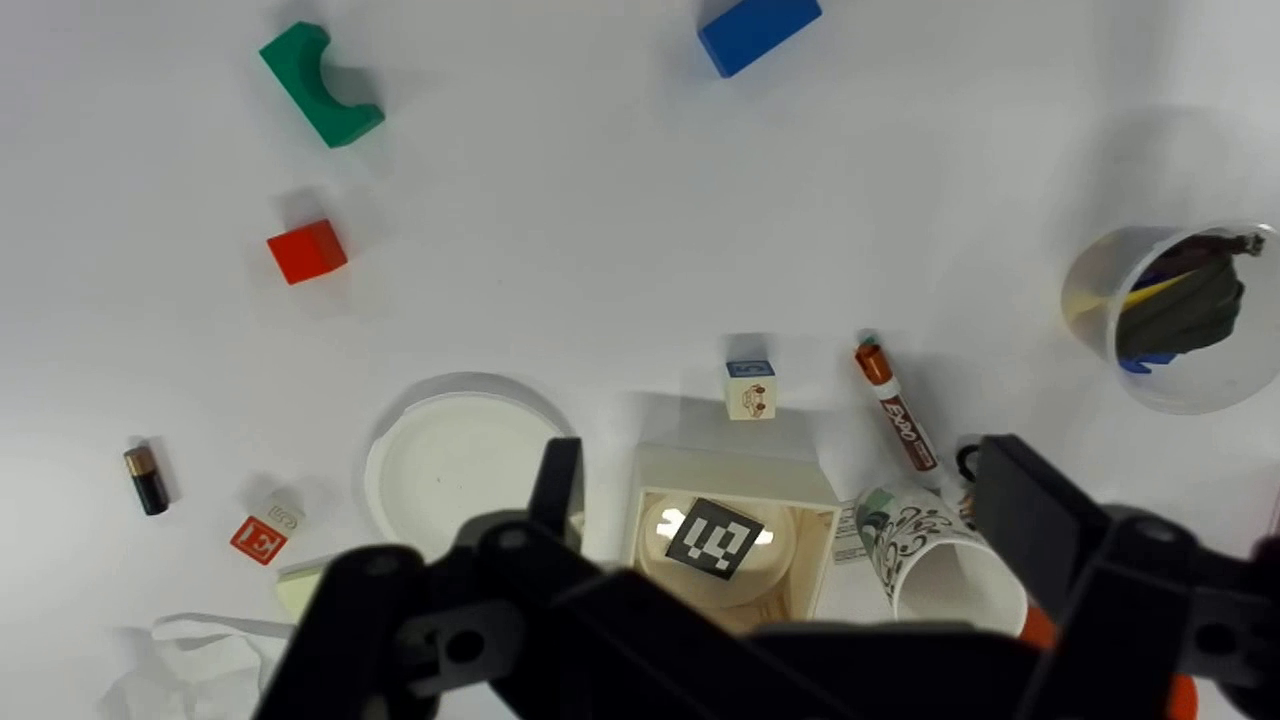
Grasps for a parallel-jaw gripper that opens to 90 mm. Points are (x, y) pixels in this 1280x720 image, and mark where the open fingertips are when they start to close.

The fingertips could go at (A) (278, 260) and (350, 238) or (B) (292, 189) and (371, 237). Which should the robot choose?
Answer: A

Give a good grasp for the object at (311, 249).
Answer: [[254, 251], [371, 239]]

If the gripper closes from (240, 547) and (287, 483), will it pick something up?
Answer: Yes

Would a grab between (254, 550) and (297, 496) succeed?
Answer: Yes

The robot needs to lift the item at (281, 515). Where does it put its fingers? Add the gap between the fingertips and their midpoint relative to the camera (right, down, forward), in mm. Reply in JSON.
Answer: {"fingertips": [[242, 501], [304, 543]], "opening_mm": 52, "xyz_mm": [-268, 114, 530]}

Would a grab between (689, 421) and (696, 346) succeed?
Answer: No

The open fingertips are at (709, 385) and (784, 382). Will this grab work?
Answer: Yes

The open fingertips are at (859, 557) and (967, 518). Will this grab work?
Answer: Yes

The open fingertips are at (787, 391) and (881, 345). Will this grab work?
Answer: No

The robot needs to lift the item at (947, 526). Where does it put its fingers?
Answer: [[849, 538], [988, 520]]

